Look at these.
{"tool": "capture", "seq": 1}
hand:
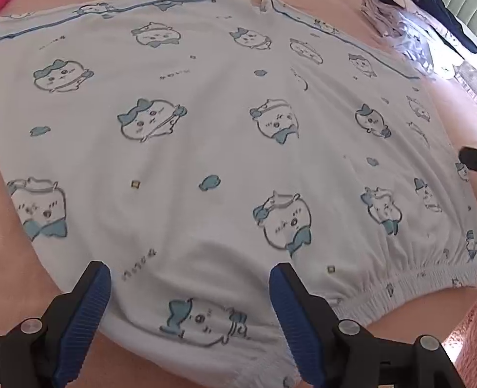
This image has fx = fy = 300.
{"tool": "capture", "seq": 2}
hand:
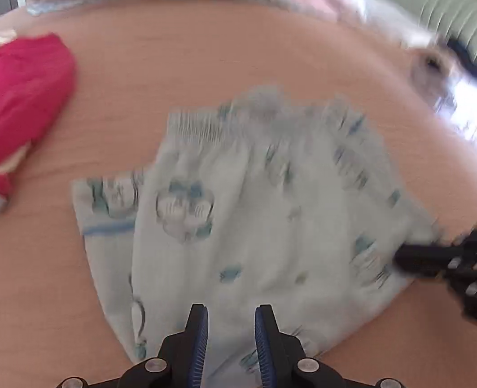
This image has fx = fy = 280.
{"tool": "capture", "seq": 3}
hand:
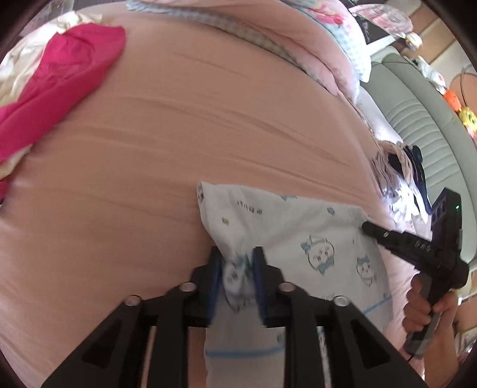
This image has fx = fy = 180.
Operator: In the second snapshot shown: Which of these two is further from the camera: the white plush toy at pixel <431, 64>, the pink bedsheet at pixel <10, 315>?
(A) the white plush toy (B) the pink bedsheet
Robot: A
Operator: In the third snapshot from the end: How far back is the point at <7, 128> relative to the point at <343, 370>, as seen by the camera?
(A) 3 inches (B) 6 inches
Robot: A
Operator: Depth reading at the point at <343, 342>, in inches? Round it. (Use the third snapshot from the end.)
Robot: 3 inches
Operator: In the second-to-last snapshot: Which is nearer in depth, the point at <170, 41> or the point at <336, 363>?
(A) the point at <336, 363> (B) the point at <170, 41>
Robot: A
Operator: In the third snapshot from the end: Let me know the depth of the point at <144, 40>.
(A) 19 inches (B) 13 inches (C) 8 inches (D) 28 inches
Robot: C
